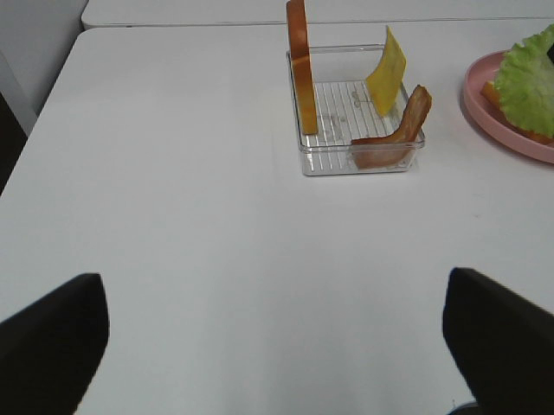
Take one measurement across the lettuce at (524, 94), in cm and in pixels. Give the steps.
Physical size ≈ 10.3 cm
Edge pixels: (524, 39), (524, 129)
Apparent size = 129 - 39 = 90 px
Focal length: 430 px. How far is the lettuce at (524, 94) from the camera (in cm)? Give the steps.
Depth = focal length × physical size / apparent size = 430 × 10.3 / 90 = 49.2 cm
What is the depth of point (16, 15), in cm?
54.3
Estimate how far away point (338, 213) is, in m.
0.448
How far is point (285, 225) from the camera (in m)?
0.439
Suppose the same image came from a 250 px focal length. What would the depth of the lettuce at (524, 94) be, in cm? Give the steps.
Depth = focal length × physical size / apparent size = 250 × 10.3 / 90 = 28.6 cm
